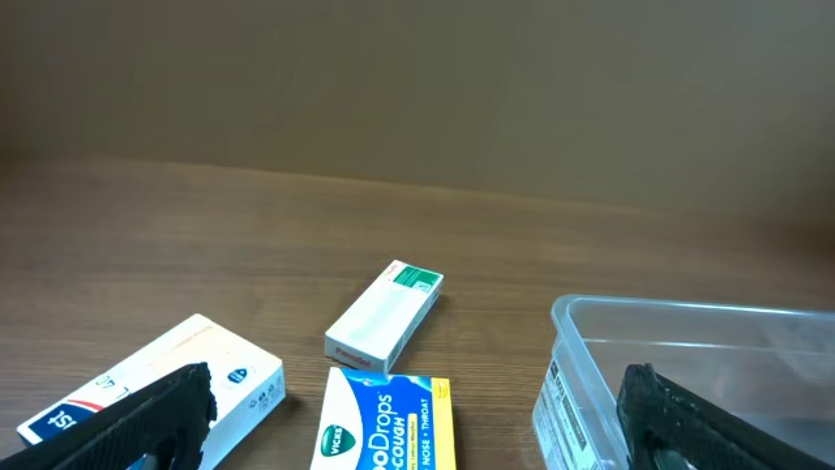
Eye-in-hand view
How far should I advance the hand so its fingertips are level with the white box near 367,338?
About 17.1 cm, forward only.
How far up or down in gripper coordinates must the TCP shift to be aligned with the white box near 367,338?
It's 12.9 cm down in the gripper's frame.
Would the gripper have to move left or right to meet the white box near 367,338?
My answer: left.
